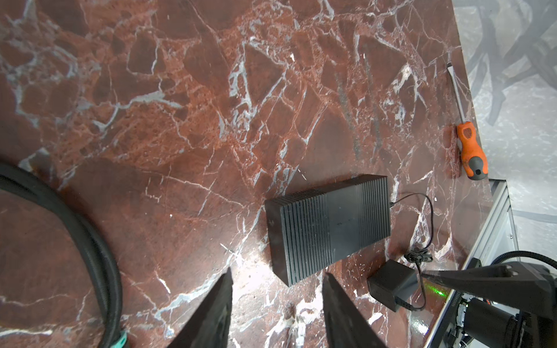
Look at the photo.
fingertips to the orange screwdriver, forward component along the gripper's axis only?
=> 24.8 cm.
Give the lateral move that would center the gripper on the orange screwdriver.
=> 34.2 cm to the right.
